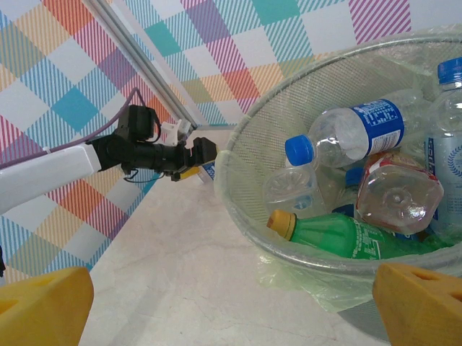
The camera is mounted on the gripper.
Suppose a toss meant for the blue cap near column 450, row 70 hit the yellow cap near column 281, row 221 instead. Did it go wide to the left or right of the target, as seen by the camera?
left

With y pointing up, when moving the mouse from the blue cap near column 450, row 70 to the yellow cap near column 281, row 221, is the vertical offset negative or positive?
negative

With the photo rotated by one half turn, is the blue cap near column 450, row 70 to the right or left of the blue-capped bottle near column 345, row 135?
left

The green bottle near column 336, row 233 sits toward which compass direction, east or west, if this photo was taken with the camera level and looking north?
east

